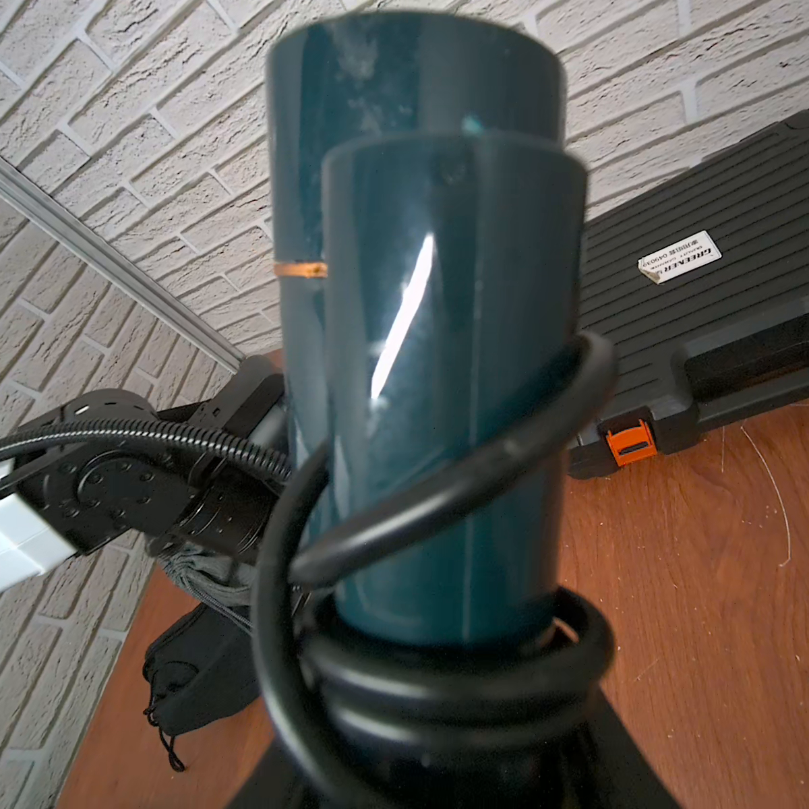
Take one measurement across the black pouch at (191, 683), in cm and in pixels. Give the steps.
True size ≈ 10.9 cm
Opposite edges: (152, 643), (225, 717)
Size in the image = √((225 − 152)² + (717 − 643)²) = 104 px
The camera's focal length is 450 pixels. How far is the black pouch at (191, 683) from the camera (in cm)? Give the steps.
Depth = focal length × true size / size in the image = 450 × 10.9 / 104 = 47.2 cm
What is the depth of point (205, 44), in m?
0.546
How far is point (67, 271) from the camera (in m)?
0.774
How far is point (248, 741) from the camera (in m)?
0.480
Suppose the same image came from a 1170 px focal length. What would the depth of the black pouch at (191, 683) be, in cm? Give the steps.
Depth = focal length × true size / size in the image = 1170 × 10.9 / 104 = 122.6 cm
